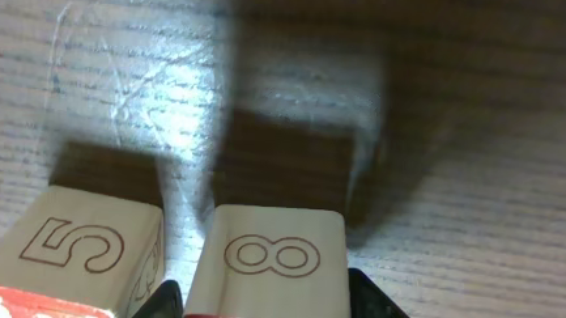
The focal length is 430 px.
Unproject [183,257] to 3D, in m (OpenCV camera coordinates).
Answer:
(-0.026, 0.026, 0.110)

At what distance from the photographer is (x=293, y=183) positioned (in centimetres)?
9.4

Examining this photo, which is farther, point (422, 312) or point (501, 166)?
point (422, 312)

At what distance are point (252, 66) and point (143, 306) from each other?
50mm

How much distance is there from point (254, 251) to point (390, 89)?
41 millimetres

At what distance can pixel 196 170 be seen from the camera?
94 mm

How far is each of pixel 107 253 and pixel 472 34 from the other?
8.1 cm

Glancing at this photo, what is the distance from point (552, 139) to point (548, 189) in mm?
12

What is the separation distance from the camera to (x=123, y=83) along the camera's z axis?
0.08 meters

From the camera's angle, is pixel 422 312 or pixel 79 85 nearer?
pixel 79 85

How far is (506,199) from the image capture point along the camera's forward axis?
0.303 ft

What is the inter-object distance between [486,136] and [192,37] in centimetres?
5.9

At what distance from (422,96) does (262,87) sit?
0.03m

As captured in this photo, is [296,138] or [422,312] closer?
[296,138]

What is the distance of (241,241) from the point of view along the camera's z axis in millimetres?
88

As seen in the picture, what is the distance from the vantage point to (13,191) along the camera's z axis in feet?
0.34

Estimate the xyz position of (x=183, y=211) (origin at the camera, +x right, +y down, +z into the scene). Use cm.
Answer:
(-2.4, 1.3, 10.1)

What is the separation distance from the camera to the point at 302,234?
3.57 inches

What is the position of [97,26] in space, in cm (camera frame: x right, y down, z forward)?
(-3.5, -2.5, 7.7)

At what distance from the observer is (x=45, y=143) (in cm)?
9.3

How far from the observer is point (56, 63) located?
8.2 centimetres
